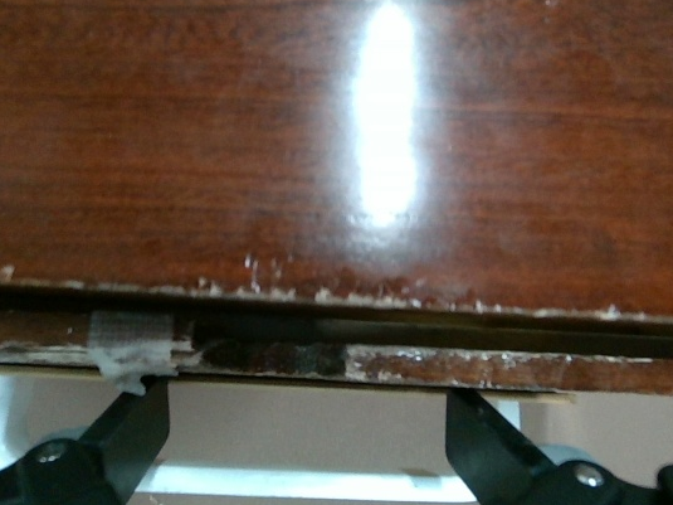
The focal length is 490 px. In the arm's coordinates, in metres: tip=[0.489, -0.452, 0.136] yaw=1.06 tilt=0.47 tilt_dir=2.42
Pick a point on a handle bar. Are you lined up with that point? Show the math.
Handle bar: at (305, 481)
Going straight down, the gripper lands at: (314, 396)
Offset right in the image ≈ -0.002 m
Offset up in the image ≈ -0.031 m
Image right, in the arm's axes = (cos(yaw), sin(yaw)) = (cos(1.06), sin(1.06)) = (0.489, 0.872)
Image up, in the arm's axes = (-sin(yaw), cos(yaw)) = (-0.872, 0.489)
Move = offset right · image right + offset up · image up = -0.002 · (0.489, 0.872) + (-0.031) · (-0.872, 0.489) = (0.026, -0.017) m
New position = tip + move = (0.489, -0.452) + (0.026, -0.017) = (0.515, -0.469) m
Length of the move = √(0.026² + (-0.017)²) = 0.031 m
Lined up (within 0.02 m)? 0.031 ≥ 0.02, so no
